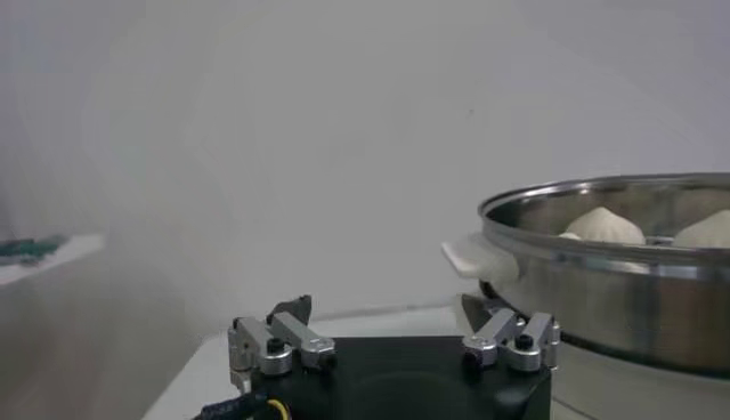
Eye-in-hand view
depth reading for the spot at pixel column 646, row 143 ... 24.3 inches
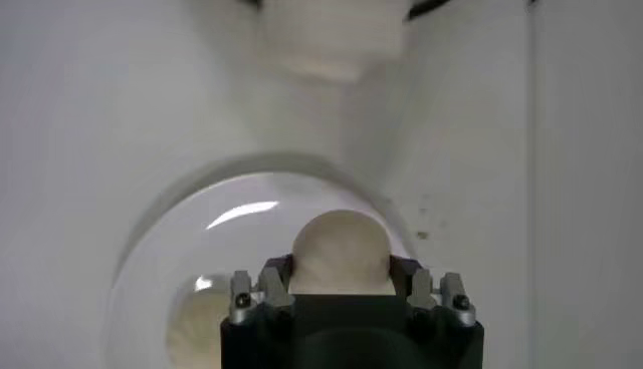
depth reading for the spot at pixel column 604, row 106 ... 15.4 inches
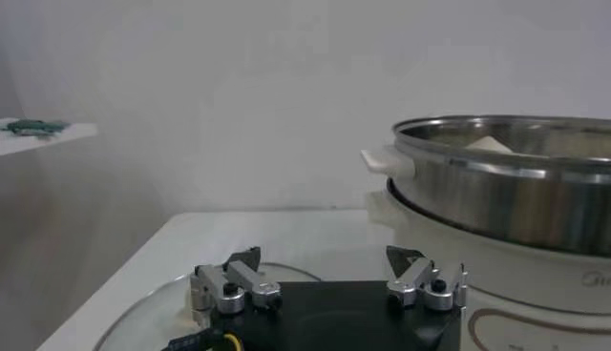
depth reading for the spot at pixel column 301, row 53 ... 24.1 inches
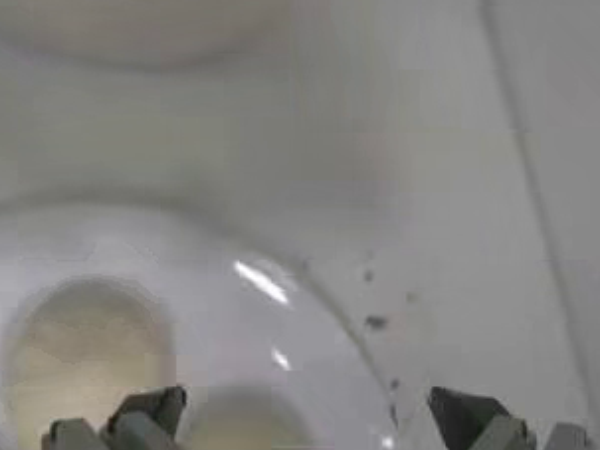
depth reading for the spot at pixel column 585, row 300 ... 17.4 inches
